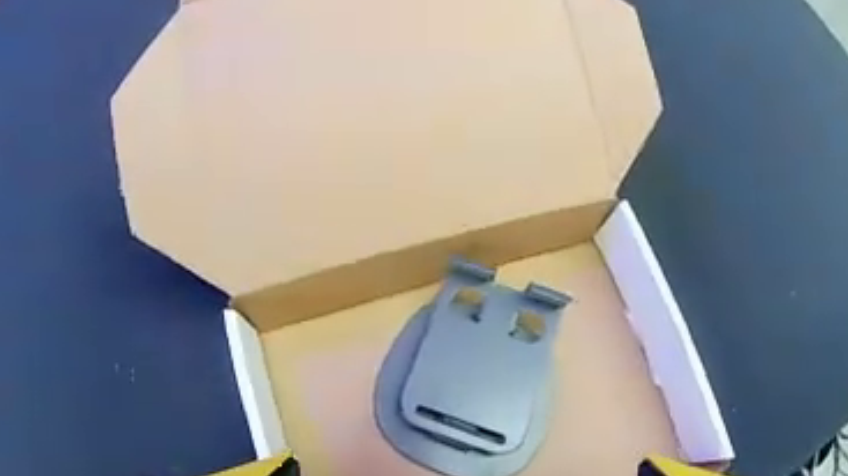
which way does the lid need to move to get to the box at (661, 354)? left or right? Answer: right
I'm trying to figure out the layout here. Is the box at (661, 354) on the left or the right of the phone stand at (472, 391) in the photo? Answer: right
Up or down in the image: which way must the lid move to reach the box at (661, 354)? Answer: down
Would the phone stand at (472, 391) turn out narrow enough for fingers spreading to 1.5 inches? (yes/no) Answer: no
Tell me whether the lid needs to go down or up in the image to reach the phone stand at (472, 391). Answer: down
